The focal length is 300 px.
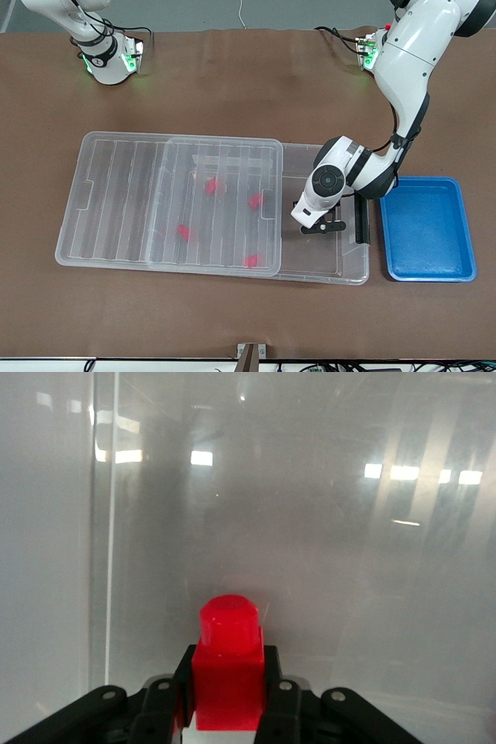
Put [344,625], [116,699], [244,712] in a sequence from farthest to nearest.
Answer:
[344,625] > [244,712] > [116,699]

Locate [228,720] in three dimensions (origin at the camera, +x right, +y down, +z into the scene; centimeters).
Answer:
(-1.0, 6.9, 13.0)

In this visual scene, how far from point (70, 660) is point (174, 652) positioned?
0.066 m

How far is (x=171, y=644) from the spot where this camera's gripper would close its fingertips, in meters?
0.037

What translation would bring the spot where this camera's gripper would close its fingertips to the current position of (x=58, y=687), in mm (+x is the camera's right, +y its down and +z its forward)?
(-108, 15, 19)

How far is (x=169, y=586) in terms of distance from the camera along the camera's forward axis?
157 mm

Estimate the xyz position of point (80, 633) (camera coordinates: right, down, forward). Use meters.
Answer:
(-0.098, 0.042, 0.172)

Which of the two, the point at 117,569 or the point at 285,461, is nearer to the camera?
the point at 285,461

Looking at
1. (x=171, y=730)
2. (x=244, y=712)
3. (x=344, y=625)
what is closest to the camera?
(x=171, y=730)

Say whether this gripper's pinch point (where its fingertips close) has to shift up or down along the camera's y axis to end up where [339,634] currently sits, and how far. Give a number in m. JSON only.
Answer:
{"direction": "up", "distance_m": 0.025}

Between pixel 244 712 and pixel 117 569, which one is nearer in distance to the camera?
pixel 244 712

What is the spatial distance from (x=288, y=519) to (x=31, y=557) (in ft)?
0.460

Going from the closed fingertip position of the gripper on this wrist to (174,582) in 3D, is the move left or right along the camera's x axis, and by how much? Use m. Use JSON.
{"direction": "left", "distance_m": 0.029}

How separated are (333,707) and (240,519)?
0.087 m

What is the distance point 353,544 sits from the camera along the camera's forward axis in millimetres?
139

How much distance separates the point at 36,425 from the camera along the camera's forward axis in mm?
145

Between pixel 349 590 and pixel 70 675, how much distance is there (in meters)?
0.169

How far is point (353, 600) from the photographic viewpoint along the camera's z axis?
0.146 metres

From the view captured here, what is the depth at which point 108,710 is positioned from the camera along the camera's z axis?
103 millimetres

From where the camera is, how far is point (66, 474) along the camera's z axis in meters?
0.149

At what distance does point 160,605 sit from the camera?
16.0cm

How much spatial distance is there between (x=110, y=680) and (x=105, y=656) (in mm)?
16

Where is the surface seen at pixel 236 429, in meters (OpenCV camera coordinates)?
(-0.006, -0.058, 0.133)

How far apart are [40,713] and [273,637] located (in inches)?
6.30

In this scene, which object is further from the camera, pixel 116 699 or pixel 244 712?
pixel 244 712

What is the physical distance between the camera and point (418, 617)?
0.144m

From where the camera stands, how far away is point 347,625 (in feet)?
0.490
